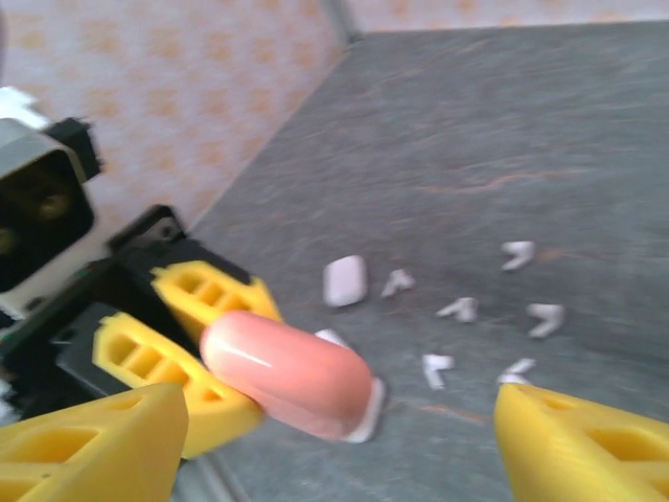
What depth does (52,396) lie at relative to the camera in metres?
0.157

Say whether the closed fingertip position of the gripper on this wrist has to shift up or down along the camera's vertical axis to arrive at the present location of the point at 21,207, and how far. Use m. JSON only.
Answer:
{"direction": "up", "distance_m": 0.047}

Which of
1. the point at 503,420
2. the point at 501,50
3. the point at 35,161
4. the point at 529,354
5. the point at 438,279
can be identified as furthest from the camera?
the point at 501,50

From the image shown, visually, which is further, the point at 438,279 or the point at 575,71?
the point at 575,71

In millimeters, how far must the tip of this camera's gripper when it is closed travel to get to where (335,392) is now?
31

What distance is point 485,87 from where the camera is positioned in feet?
1.845

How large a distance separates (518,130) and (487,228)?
14.6cm

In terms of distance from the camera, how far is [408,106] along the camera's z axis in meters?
0.622

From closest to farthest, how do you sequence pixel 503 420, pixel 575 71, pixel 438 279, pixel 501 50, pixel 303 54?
pixel 503 420
pixel 438 279
pixel 575 71
pixel 501 50
pixel 303 54

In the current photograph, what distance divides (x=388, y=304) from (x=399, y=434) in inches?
5.18

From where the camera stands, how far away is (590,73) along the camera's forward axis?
0.486 meters

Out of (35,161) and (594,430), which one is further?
(35,161)

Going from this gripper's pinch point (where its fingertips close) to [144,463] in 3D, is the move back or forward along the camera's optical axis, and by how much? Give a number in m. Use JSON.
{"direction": "back", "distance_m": 0.017}

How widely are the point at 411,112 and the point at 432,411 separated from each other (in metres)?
0.428

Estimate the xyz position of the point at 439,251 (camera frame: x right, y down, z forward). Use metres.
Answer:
(0.110, 0.004, 0.447)

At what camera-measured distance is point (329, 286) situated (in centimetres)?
47.1

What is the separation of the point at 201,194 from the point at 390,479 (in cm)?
63.7

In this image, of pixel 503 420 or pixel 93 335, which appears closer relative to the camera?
pixel 503 420

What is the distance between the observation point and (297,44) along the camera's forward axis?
0.832 m

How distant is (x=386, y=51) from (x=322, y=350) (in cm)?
74.1

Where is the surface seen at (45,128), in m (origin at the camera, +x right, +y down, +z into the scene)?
(-0.101, -0.041, 0.140)

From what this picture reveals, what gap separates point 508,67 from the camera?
0.562m

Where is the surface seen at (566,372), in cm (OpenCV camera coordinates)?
(18.2, 10.0, 32.5)

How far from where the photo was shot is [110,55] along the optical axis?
2.071ft

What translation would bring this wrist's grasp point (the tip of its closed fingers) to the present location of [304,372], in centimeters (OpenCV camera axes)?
(-1.1, 0.3, 3.0)

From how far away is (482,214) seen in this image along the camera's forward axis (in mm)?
447

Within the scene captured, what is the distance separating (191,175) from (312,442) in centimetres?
56.8
